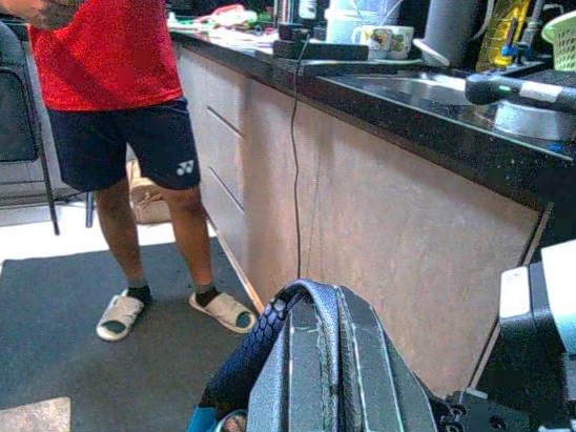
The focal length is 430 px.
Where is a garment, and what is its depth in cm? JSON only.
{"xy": [111, 60], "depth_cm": 95.8}
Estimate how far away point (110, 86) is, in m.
0.981
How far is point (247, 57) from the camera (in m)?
1.110
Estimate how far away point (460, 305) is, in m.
0.595
